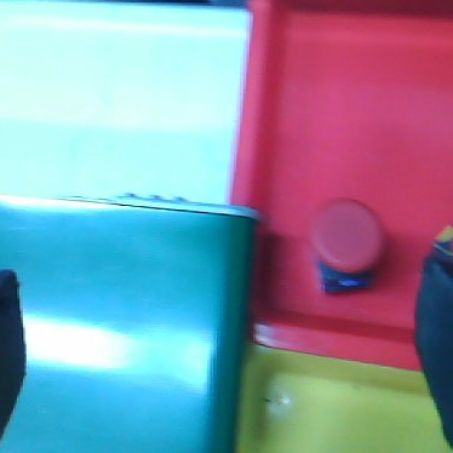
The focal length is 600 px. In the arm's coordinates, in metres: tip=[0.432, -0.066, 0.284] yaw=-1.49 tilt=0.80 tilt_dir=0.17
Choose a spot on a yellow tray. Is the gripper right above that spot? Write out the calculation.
Yellow tray: pixel (308, 403)
Where the gripper would land: (272, 390)
Error right in the image ≈ 0.020 m
Error up in the image ≈ -0.008 m
Image right, in the arm's axes = (cos(yaw), sin(yaw)) = (cos(-1.49), sin(-1.49)) = (0.081, -0.997)
Image up, in the arm's axes = (-sin(yaw), cos(yaw)) = (0.997, 0.081)
Move = error right × image right + error up × image up = 0.020 × (0.081, -0.997) + (-0.008) × (0.997, 0.081) = (-0.006, -0.021) m
New position = tip + move = (0.432, -0.066) + (-0.006, -0.021) = (0.426, -0.087) m
Distance to move = √((-0.006)² + (-0.021)²) = 0.022 m
Lined up (within 0.02 m)? 0.022 ≥ 0.02, so no
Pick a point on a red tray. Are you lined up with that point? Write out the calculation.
Red tray: pixel (429, 101)
Where the gripper would land: (272, 390)
Error right in the image ≈ 0.115 m
Error up in the image ≈ 0.175 m
Image right, in the arm's axes = (cos(yaw), sin(yaw)) = (cos(-1.49), sin(-1.49)) = (0.081, -0.997)
Image up, in the arm's axes = (-sin(yaw), cos(yaw)) = (0.997, 0.081)
Move = error right × image right + error up × image up = 0.115 × (0.081, -0.997) + 0.175 × (0.997, 0.081) = (0.184, -0.100) m
New position = tip + move = (0.432, -0.066) + (0.184, -0.100) = (0.616, -0.166) m
Distance to move = √(0.184² + (-0.100)²) = 0.209 m
Lined up (within 0.02 m)? 0.209 ≥ 0.02, so no
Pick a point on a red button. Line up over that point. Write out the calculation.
Red button: pixel (348, 234)
Where the gripper would land: (272, 390)
Error right in the image ≈ 0.045 m
Error up in the image ≈ 0.067 m
Image right, in the arm's axes = (cos(yaw), sin(yaw)) = (cos(-1.49), sin(-1.49)) = (0.081, -0.997)
Image up, in the arm's axes = (-sin(yaw), cos(yaw)) = (0.997, 0.081)
Move = error right × image right + error up × image up = 0.045 × (0.081, -0.997) + 0.067 × (0.997, 0.081) = (0.070, -0.039) m
New position = tip + move = (0.432, -0.066) + (0.070, -0.039) = (0.502, -0.105) m
Distance to move = √(0.070² + (-0.039)²) = 0.080 m
Lined up already (within 0.02 m)? 0.080 ≥ 0.02, so no
